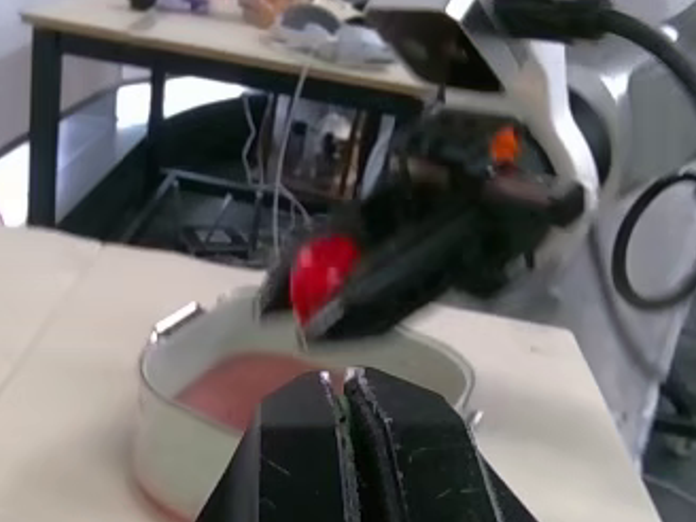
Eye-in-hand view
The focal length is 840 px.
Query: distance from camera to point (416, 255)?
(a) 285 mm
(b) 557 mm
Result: (a)
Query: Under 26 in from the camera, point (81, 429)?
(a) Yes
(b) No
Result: (a)
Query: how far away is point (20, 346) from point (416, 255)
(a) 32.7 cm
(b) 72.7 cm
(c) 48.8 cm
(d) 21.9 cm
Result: (a)
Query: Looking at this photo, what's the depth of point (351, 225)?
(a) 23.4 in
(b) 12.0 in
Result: (b)
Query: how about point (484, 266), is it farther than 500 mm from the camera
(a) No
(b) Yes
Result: (a)
